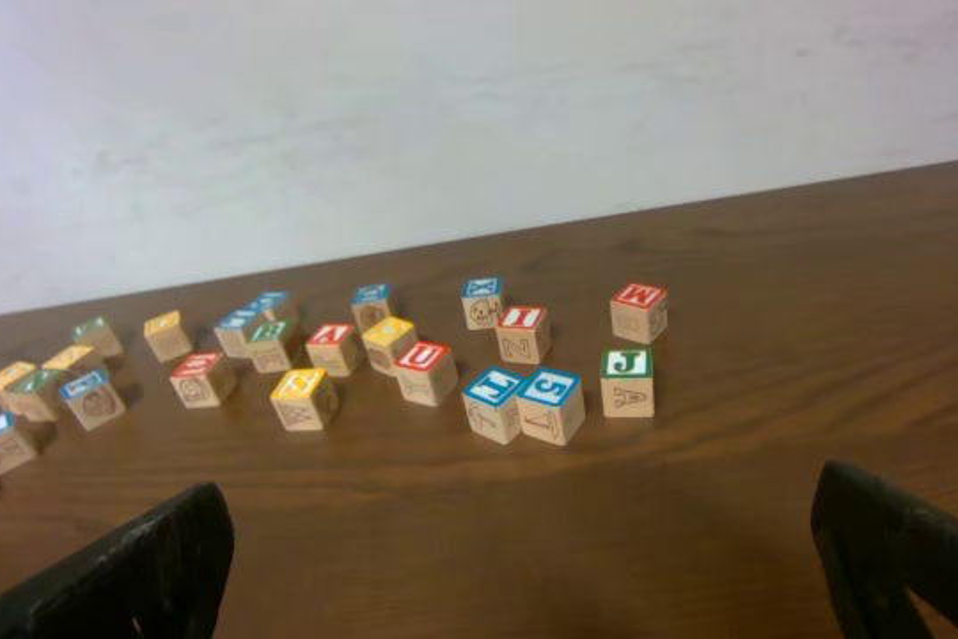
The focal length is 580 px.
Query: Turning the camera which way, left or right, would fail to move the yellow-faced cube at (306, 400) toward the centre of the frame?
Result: Right
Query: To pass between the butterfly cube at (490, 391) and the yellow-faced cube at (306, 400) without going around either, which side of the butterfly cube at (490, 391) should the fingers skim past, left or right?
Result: Left
